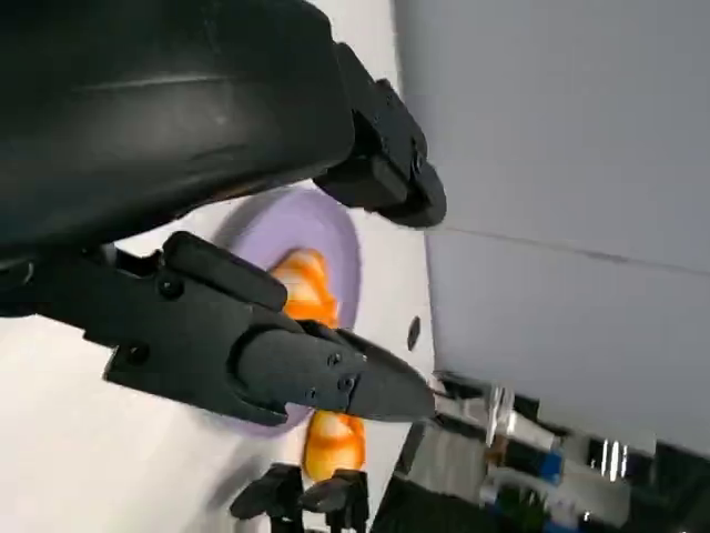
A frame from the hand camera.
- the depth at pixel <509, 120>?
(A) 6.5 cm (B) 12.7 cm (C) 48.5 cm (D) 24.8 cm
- C
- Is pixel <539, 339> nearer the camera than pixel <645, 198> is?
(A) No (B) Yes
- A
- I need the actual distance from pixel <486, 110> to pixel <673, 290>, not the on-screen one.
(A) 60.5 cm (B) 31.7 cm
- B
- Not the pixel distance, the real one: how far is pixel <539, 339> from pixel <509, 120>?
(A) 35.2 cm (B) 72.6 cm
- A
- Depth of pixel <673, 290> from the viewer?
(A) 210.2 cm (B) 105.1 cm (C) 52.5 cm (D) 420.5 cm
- C
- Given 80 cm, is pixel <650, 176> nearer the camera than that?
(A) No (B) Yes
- B
